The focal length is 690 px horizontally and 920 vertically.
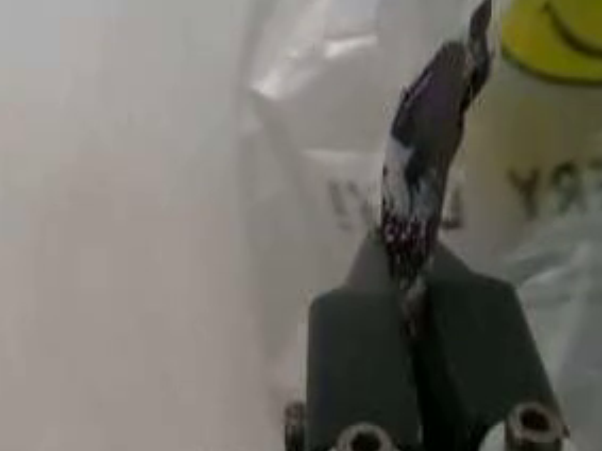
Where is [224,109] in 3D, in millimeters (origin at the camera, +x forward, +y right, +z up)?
(546, -59, 68)

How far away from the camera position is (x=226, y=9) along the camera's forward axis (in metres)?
0.53

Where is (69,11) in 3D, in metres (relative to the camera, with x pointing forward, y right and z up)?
(0.613, -0.201, 0.139)

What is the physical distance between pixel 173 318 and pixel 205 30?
198mm

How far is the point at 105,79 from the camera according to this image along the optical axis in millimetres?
606

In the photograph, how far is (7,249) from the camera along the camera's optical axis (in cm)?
73.4

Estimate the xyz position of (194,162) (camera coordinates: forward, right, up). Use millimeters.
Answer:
(573, -87, 38)

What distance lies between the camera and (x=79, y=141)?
64.0 centimetres

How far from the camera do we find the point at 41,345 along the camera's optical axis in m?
0.74

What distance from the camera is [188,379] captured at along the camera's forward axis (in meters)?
0.63

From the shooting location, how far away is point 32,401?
2.527 ft

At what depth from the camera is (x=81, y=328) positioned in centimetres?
69.7

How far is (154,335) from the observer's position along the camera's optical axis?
64.1 cm
